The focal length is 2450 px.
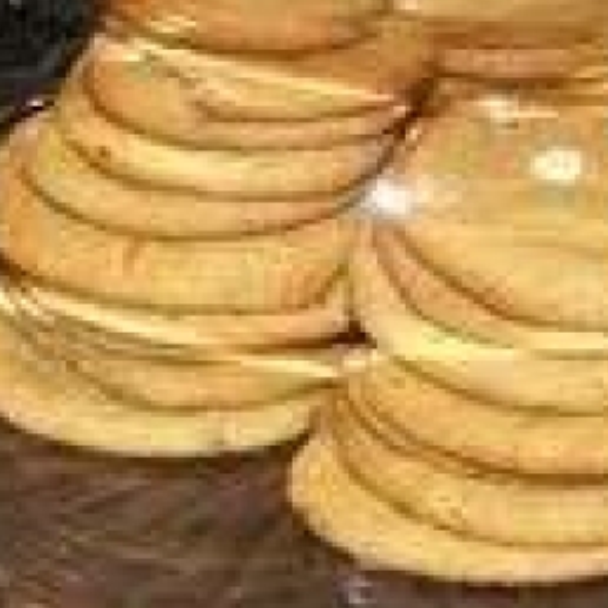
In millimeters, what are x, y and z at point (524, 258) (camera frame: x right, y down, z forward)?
(53, -11, 587)

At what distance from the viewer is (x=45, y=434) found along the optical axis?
0.63m

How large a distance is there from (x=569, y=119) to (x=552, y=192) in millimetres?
36

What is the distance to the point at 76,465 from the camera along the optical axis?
2.04 ft

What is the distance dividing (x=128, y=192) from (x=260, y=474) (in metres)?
0.08

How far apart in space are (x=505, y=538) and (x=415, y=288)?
0.23 feet

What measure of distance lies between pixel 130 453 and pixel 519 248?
0.37 feet

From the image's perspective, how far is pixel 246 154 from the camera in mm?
611

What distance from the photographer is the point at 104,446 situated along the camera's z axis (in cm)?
62

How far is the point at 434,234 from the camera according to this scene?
1.98ft

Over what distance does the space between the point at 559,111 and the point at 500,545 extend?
0.13m

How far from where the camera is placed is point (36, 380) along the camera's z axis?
64 centimetres

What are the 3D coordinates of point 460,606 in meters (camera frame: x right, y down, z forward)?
(0.04, 0.07, 0.57)

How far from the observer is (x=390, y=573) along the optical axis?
577 millimetres

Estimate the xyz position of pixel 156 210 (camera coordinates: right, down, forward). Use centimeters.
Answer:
(-4, -2, 61)

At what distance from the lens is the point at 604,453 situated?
567 mm

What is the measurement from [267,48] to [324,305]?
7 cm

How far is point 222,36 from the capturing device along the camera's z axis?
0.63 m
